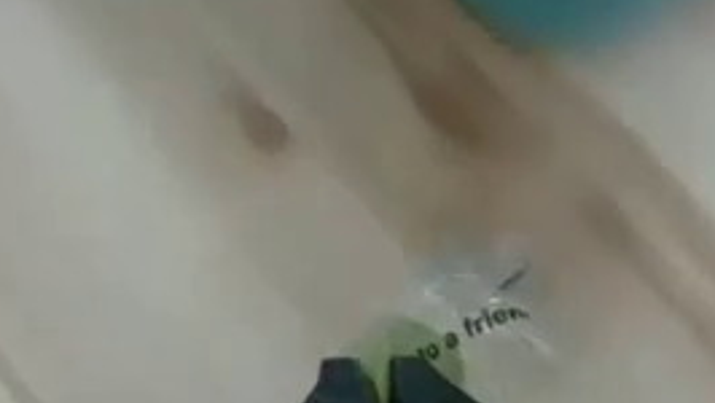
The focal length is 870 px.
[request] How far away from the viewer does the spot at (552, 106) sit in metres? Answer in a sentence.
[reply] The distance between the lens and the spot at (552, 106) is 0.21 meters.
[request] Tell me the distance from the viewpoint to the spot at (463, 380). I need it in metres. Answer in a sentence.
[reply] The depth of the spot at (463, 380) is 0.20 meters.
[request] Guess how far the spot at (377, 294) is from the lens. I need it in metres. Answer in a sentence.
[reply] Relative to the camera, the spot at (377, 294) sits at a depth of 0.20 meters.
[request] Depth estimate for the spot at (434, 154), please. I need it in metres. Answer in a sentence.
[reply] Measured from the camera, the spot at (434, 154) is 0.21 meters away.
[request] Judge whether the spot at (407, 307) lies more than 0.14 meters away from the camera.
[reply] yes
[request] What is the depth value of the spot at (270, 92) in metres? Answer in a sentence.
[reply] From where the picture was taken, the spot at (270, 92) is about 0.21 meters away.
[request] How far is the spot at (353, 151) from where the picture was taken in metres? Answer in a sentence.
[reply] In camera coordinates, the spot at (353, 151) has a depth of 0.21 meters.
